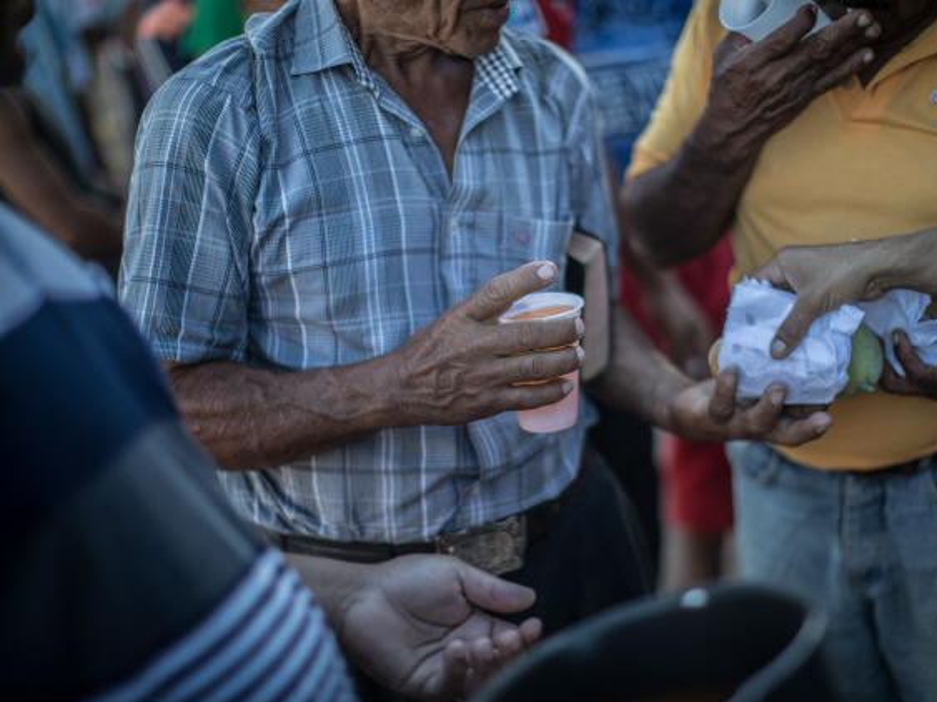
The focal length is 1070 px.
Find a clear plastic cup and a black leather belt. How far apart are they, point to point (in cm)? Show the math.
Clear plastic cup: at (548, 311), depth ≈ 84.7 cm
Black leather belt: at (463, 543), depth ≈ 86.8 cm
Difference across the image ≈ 19.9 cm
Depth difference = 86.8 − 84.7 = 2.1 cm
Straight-line distance = √(difference across the image² + depth difference²) = √(19.9² + 2.1²) = 20.0 cm
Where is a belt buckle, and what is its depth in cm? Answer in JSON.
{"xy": [488, 544], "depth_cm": 87.9}
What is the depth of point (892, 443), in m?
0.930
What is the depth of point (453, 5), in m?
0.815
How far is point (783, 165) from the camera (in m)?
0.933
